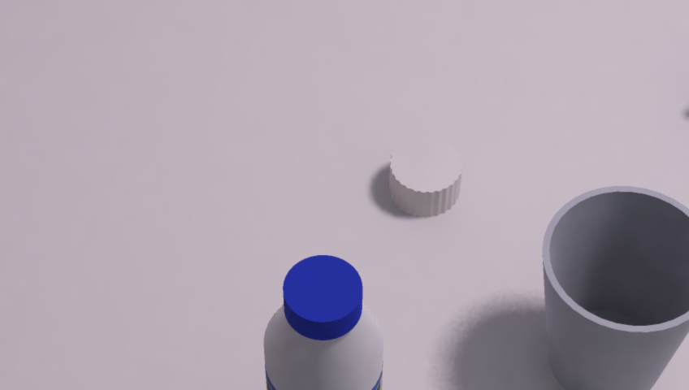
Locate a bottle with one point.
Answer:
[323,331]

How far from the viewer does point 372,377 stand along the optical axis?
24.13 inches

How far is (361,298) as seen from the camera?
585 mm

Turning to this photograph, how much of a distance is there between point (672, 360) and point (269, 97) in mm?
245

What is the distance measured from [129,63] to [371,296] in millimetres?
191

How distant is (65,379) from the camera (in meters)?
0.71

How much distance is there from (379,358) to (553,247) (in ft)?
0.33

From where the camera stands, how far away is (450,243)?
75.3 cm

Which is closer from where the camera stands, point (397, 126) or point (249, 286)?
point (249, 286)

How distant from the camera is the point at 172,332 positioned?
723 millimetres

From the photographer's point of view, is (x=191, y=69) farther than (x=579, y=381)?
Yes

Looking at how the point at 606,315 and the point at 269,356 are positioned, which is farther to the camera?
the point at 606,315

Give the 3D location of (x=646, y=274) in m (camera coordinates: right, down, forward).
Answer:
(0.135, 0.035, 0.700)

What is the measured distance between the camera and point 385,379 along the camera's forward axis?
709 millimetres

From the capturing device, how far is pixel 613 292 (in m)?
0.72

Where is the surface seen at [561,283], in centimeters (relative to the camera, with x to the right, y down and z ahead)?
(9.6, 3.9, 69.5)

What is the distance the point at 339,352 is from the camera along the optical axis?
0.59 metres

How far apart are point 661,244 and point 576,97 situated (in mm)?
145
